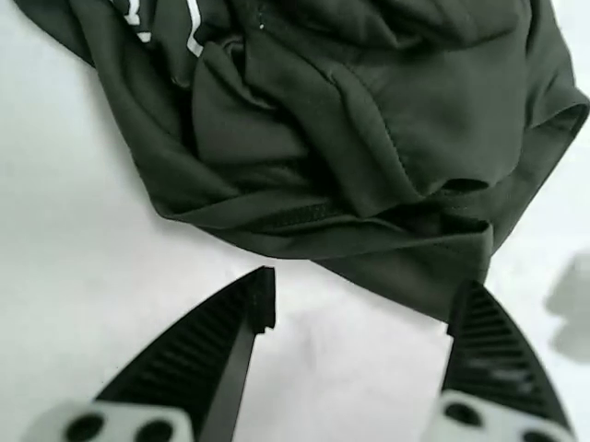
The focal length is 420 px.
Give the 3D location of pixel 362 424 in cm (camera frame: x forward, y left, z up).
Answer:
(20.1, -3.3, -9.8)

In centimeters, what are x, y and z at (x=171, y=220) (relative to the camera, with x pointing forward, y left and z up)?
(16.7, 5.0, 0.0)

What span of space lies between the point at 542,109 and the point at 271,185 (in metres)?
0.116

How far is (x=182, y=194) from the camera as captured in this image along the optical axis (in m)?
0.163

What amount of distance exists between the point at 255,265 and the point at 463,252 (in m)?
0.088

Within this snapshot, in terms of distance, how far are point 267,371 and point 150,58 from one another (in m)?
0.142

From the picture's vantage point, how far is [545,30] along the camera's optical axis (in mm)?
160

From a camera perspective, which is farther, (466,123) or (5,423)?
(5,423)

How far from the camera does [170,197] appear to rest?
0.542 feet

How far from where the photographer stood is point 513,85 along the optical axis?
0.482ft

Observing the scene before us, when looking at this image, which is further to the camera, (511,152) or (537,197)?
(537,197)

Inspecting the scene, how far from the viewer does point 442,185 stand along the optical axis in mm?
141

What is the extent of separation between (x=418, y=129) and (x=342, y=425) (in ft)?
0.469

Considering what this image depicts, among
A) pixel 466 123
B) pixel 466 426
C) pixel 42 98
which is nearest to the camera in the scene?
pixel 466 426

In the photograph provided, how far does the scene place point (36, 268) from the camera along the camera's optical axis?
0.588 ft

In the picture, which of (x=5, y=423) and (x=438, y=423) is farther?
(x=5, y=423)

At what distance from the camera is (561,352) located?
0.677ft

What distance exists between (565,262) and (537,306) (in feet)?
0.081

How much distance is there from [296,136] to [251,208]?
0.110 feet

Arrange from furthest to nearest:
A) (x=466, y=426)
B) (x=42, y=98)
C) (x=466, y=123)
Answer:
1. (x=42, y=98)
2. (x=466, y=123)
3. (x=466, y=426)

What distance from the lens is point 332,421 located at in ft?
0.653

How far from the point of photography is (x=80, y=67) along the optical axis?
17.2 centimetres

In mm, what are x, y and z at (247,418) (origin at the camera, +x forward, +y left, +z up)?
(195, 22, -92)
